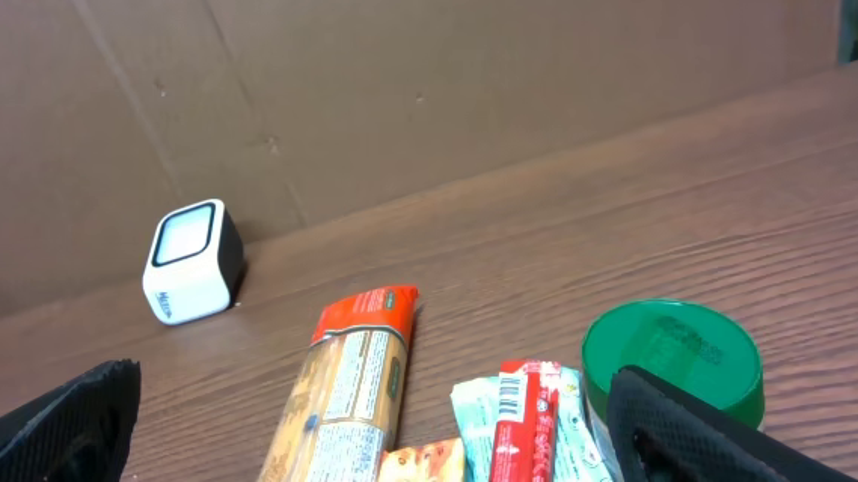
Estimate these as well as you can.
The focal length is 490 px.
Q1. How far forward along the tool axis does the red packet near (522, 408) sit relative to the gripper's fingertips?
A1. Around 11.7 cm

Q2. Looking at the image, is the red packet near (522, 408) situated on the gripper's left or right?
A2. Right

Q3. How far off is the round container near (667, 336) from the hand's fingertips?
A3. Around 16.5 cm

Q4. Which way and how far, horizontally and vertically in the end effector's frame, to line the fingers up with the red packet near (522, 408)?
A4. 7.6 cm right; 13.0 cm down

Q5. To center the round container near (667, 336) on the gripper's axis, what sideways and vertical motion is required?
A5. 12.2 cm right; 6.2 cm down

